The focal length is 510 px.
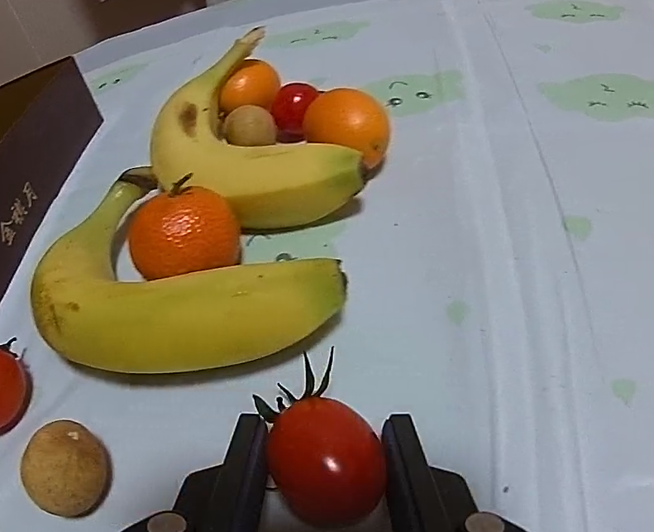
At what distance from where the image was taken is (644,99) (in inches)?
8.21

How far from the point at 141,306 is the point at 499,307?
107mm

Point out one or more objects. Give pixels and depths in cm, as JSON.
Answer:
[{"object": "stemmed tomato", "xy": [325, 469], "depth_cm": 10.2}, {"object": "table", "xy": [622, 211], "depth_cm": 16.4}]

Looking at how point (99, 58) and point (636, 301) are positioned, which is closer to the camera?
point (636, 301)

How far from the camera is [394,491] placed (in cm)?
9.6

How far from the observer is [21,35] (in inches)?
44.08

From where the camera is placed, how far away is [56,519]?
129mm

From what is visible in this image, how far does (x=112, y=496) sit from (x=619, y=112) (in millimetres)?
260

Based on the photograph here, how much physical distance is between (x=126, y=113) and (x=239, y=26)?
0.430 ft

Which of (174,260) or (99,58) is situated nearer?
(174,260)

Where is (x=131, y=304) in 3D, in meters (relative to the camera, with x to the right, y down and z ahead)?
(-0.057, 0.011, 0.141)

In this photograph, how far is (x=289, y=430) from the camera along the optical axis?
0.358 ft

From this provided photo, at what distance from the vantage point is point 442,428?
127mm

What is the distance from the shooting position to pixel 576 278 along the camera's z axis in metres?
0.150

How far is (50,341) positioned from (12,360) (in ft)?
0.073

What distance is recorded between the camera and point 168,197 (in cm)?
17.0

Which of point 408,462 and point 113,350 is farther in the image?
point 113,350

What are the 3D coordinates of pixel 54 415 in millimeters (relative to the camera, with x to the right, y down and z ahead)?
(-98, 52, 157)
